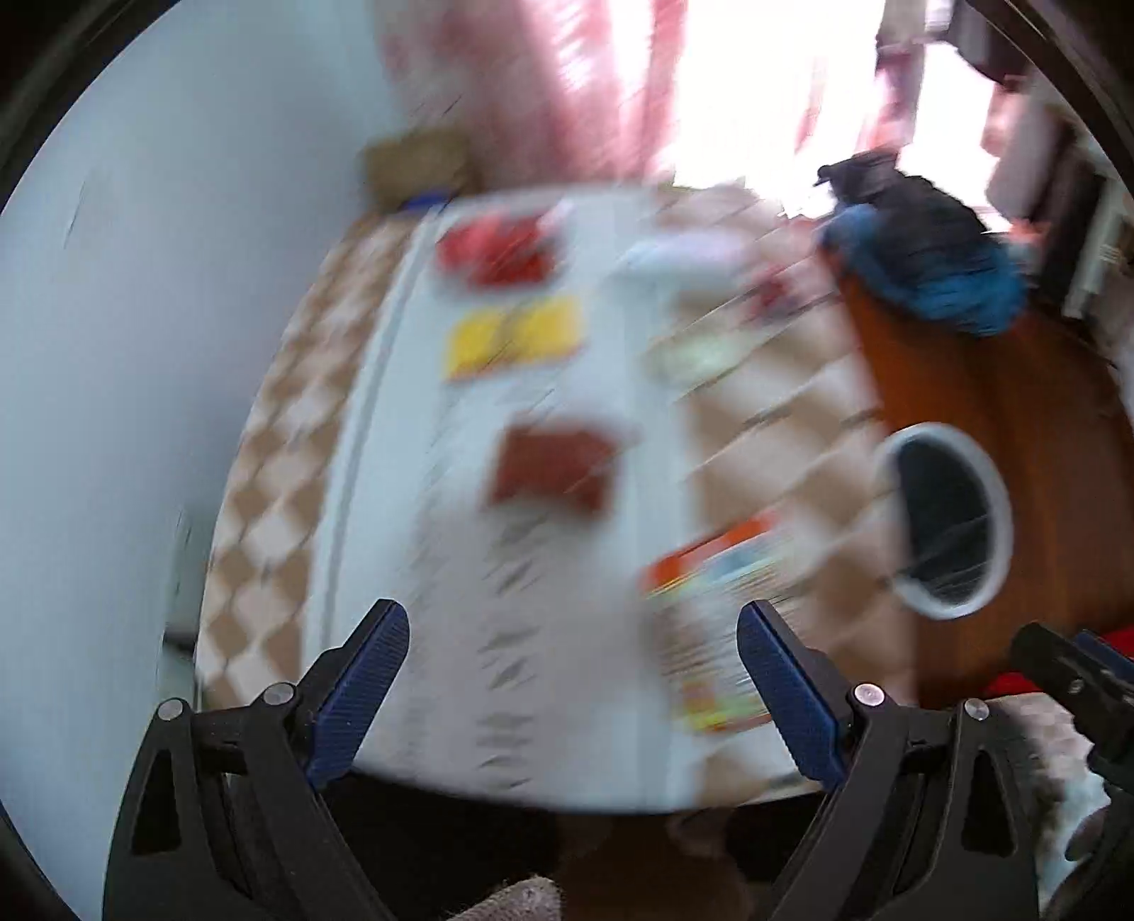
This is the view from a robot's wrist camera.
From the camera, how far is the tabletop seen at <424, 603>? Approximately 26.2 centimetres.
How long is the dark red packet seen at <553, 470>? Approximately 7.9 centimetres.
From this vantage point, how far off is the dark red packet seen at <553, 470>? Approximately 28.2 centimetres.
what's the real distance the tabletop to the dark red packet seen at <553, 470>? Approximately 12.1 centimetres.
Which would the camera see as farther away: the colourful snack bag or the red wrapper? The red wrapper.
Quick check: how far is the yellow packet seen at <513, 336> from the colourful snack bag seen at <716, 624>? Approximately 25.9 centimetres.
